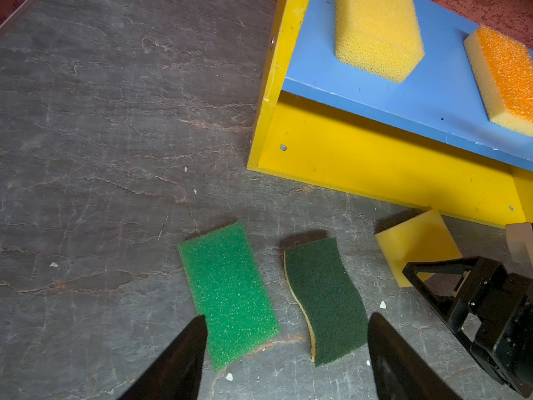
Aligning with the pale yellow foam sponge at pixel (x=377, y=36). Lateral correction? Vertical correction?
7.1cm right, 11.4cm up

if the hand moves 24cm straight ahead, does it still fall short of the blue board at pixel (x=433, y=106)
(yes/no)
no

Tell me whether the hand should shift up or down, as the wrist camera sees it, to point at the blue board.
up

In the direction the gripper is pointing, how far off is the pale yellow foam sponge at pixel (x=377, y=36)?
14.8cm

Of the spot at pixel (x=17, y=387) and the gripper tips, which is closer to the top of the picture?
the gripper tips

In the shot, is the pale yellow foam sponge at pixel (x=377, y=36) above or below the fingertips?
above

